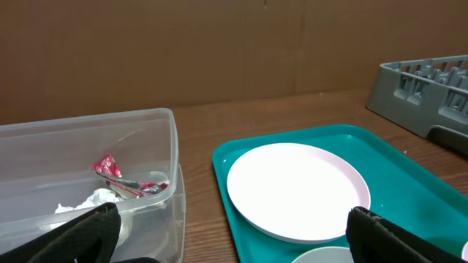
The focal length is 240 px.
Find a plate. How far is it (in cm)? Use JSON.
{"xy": [296, 187], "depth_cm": 33.8}
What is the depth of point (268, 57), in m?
0.594
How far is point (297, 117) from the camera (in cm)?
54.5
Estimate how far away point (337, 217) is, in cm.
29.1
